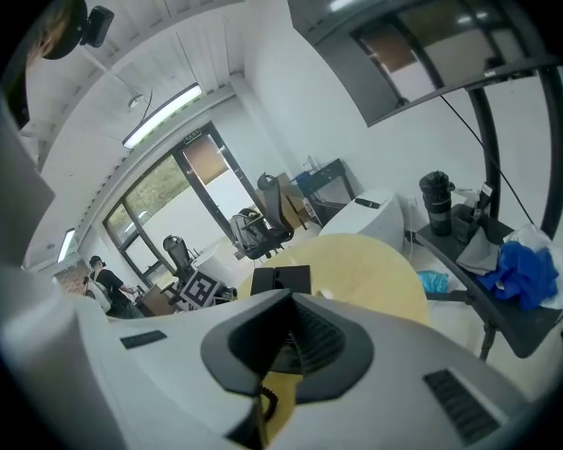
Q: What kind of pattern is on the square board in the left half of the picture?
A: black-and-white, marker-like pattern
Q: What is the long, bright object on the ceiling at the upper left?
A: a light fixture
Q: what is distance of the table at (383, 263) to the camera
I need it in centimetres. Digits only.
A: 26
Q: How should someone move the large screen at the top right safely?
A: hold its frame or stand, not the panel
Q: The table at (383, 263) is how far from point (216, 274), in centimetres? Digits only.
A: 224
